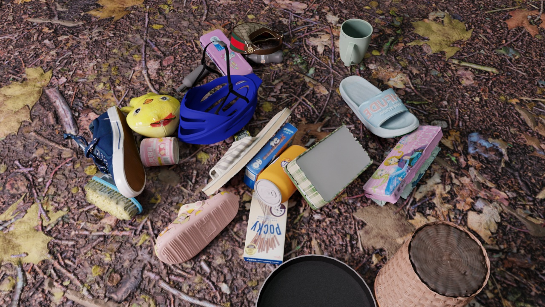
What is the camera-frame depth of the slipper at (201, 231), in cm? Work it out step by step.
Edge pixels: (160, 260), (229, 192)
True size across the view ~ 20.2 cm
Size in pixels = sqrt((229 - 160)**2 + (260 - 192)**2) = 97 px
Focal length ~ 390 px
Distance = focal length * true size / size in pixels = 390 * 20.2 / 97 = 81.2 cm
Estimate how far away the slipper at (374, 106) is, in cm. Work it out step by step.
Edge pixels: (351, 75), (401, 135)
True size across the view ~ 19.3 cm
Size in pixels = sqrt((401 - 351)**2 + (135 - 75)**2) = 78 px
Distance = focal length * true size / size in pixels = 390 * 19.3 / 78 = 96.5 cm
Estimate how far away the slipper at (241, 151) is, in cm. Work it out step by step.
Edge pixels: (285, 107), (202, 191)
True size across the view ~ 26.3 cm
Size in pixels = sqrt((285 - 202)**2 + (191 - 107)**2) = 118 px
Distance = focal length * true size / size in pixels = 390 * 26.3 / 118 = 86.9 cm
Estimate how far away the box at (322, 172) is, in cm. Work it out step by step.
Edge pixels: (298, 190), (360, 144)
True size across the view ~ 16.7 cm
Size in pixels = sqrt((360 - 298)**2 + (190 - 144)**2) = 77 px
Distance = focal length * true size / size in pixels = 390 * 16.7 / 77 = 84.6 cm
